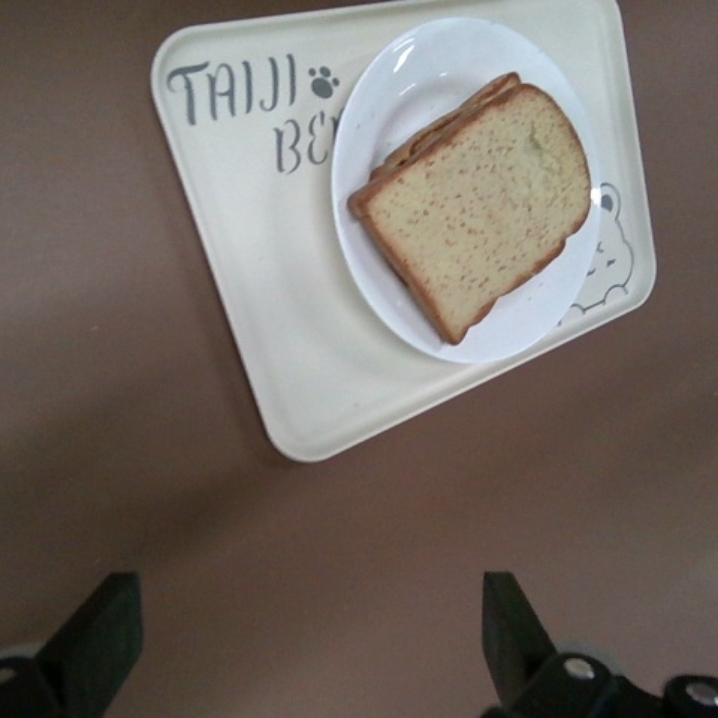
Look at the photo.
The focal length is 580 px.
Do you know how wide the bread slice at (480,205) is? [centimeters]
14.2 cm.
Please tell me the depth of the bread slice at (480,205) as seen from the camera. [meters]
0.353 m.
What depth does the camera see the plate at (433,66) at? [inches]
14.6 in.
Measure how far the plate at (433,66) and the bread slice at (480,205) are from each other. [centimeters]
10.0 cm.
